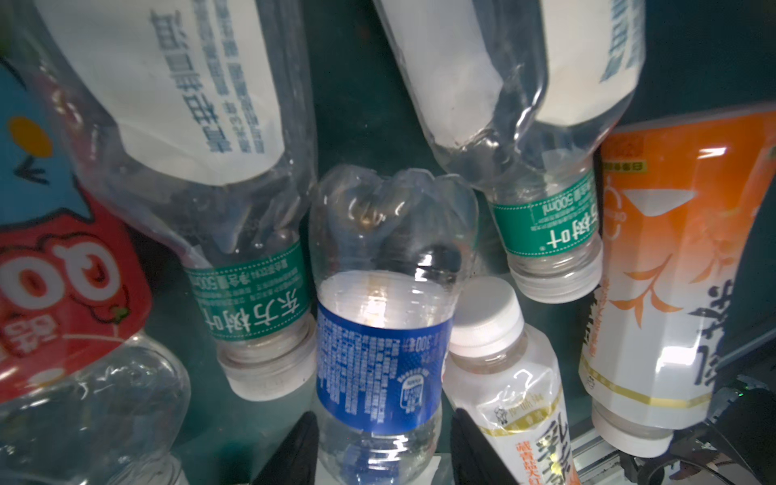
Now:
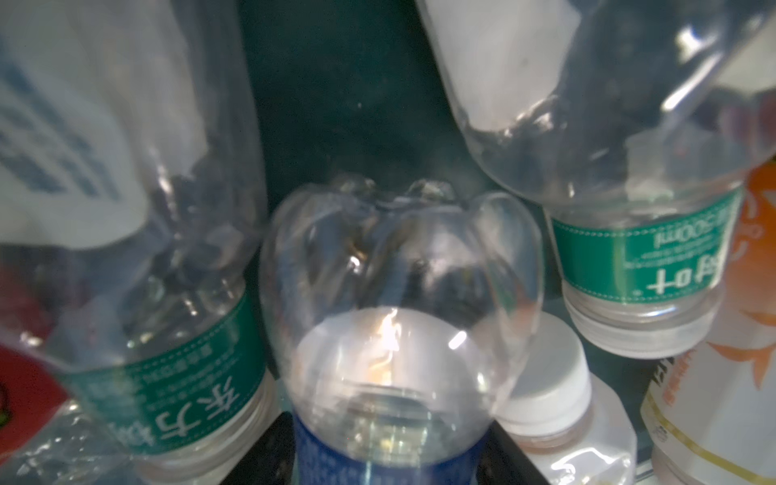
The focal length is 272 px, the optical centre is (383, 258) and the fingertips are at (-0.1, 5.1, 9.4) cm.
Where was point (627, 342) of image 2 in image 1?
[546, 290]
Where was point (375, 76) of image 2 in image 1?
[376, 109]
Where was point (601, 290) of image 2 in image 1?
[523, 250]
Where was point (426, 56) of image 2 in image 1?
[407, 100]
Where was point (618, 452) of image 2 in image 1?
[544, 368]
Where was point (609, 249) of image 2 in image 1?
[525, 219]
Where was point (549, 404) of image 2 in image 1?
[490, 329]
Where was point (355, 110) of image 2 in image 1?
[363, 128]
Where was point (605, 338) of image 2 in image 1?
[533, 290]
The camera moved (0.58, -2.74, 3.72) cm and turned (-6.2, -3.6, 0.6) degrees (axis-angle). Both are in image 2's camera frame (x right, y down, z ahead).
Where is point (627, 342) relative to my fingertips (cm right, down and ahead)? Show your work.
Match in image 1: (546, 290)
Lens distortion: small
Without the rotation = (546, 290) rotated by (6.2, 3.6, -0.6) degrees = (569, 259)
Parallax in y = 259 - 342 = -83 px
Pixels from centre = 259 - 258 = 1 px
Depth = (focal length × move down - pixels from centre × move ahead) / parallax = (272 × (-2.74) - 1 × 3.72) / (-83) = (-745.28 - 3.72) / (-83) = -749 / (-83) = 9.0 cm
Right of the camera ≈ 8.1 cm
Down from the camera ≈ 2.6 cm
Offset = (right, down, depth) - fingertips = (8.1, 2.6, 9.0) - (-0.1, 5.1, 9.4) = (8.2, -2.5, -0.4) cm
Between the fingers? no
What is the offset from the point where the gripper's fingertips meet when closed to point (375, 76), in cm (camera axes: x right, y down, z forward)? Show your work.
Match in image 1: (376, 109)
Lens distortion: small
Without the rotation = (376, 109) rotated by (6.2, 3.6, -0.6) degrees = (391, 68)
Parallax in x = 391 - 375 = 16 px
Pixels from centre = 391 - 383 = 8 px
Depth = (focal length × move right - pixels from centre × move ahead) / parallax = (272 × 0.58 - 8 × 3.72) / 16 = (157.76 - 29.76) / 16 = 128 / 16 = 8.0 cm
Right of the camera ≈ -0.2 cm
Down from the camera ≈ -5.0 cm
Offset = (right, down, depth) - fingertips = (-0.2, -5.0, 8.0) - (-0.1, 5.1, 9.4) = (-0.1, -10.1, -1.4) cm
Between the fingers? no
